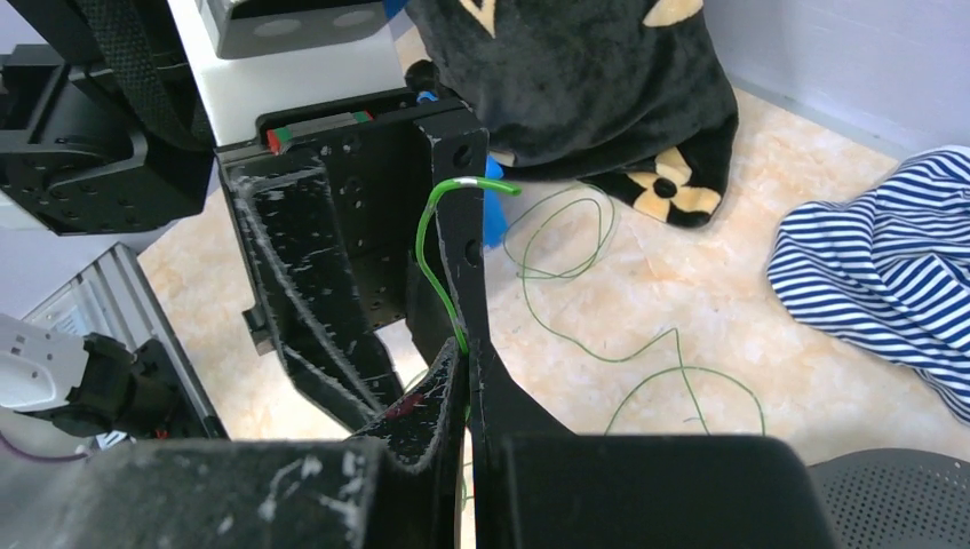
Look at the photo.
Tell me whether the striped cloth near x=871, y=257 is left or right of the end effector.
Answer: Easy: right.
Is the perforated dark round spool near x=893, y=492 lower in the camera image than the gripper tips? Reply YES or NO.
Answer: YES.
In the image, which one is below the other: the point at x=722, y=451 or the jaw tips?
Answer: In the image, the point at x=722, y=451 is below the jaw tips.
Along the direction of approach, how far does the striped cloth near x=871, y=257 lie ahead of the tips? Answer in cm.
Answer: 19.6 centimetres along the approach axis.
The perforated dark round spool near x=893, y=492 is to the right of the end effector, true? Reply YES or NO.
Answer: YES
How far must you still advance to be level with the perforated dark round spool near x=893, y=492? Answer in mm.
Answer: 20 millimetres more.
